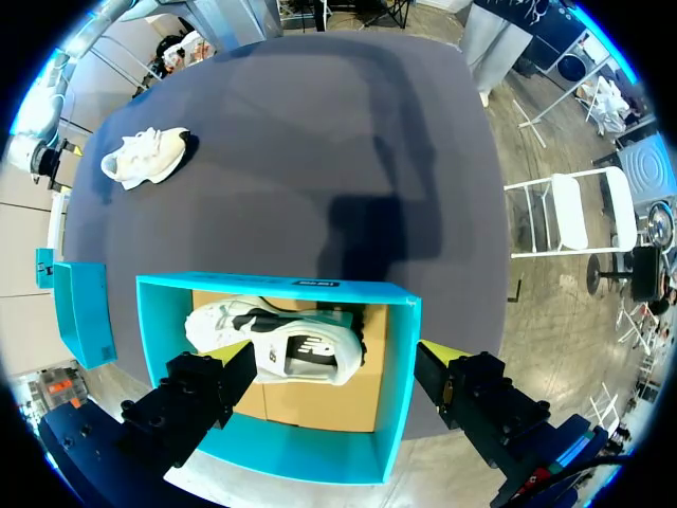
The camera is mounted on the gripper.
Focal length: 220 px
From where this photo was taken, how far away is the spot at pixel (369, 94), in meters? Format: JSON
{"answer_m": 0.352}
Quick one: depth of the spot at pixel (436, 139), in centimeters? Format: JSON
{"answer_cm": 34.2}
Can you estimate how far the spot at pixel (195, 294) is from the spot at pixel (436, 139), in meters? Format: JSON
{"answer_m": 0.538}
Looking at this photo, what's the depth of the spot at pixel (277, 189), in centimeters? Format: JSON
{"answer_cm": 35.7}
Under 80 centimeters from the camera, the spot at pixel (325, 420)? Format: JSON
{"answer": true}
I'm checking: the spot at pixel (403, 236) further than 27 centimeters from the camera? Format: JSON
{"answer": true}
